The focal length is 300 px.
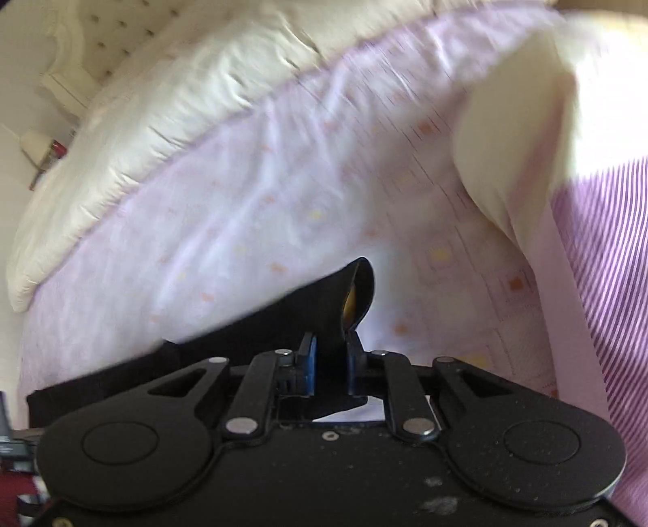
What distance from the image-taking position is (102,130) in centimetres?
64.1

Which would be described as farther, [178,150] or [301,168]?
[178,150]

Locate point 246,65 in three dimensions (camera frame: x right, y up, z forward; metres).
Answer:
(-0.130, 0.304, 0.369)

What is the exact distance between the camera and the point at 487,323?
0.602 feet

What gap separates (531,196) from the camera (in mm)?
150

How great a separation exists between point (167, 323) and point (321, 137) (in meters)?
0.276

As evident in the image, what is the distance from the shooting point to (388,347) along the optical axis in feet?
0.673

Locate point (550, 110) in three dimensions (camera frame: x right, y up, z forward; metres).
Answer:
(0.129, 0.093, 0.126)

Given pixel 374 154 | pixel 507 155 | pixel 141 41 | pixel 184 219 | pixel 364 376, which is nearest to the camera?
pixel 364 376

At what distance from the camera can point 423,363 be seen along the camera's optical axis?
0.191 metres

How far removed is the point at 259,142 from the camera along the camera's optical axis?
0.373 meters

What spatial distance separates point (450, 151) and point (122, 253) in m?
0.489

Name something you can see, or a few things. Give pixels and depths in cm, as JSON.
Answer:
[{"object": "cream quilt", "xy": [161, 134], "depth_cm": 40.5}]

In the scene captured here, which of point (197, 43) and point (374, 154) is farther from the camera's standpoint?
point (197, 43)

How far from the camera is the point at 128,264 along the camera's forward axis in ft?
1.274

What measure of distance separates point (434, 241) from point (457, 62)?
25.9 cm

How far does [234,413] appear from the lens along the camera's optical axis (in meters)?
0.061

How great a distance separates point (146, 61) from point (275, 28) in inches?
36.47
